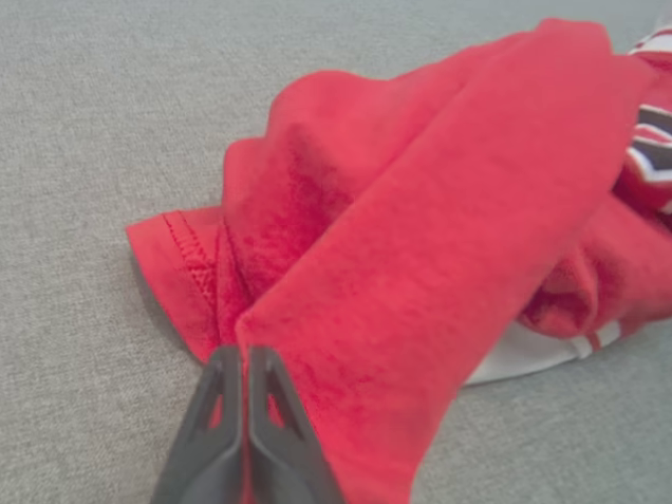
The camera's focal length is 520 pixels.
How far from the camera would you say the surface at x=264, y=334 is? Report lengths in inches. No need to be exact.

Roughly 4 in.

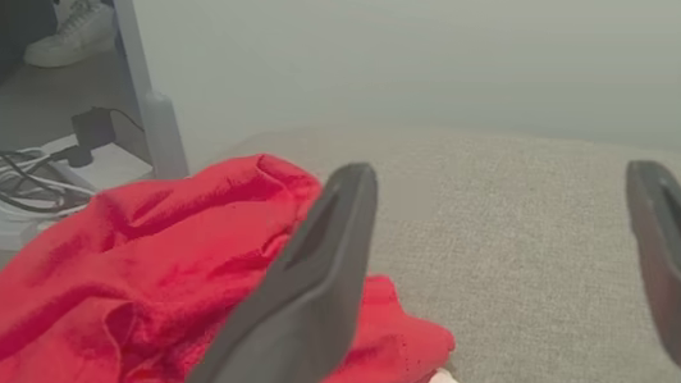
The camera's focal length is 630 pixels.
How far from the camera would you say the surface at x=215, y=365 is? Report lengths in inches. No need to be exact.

Roughly 3 in.

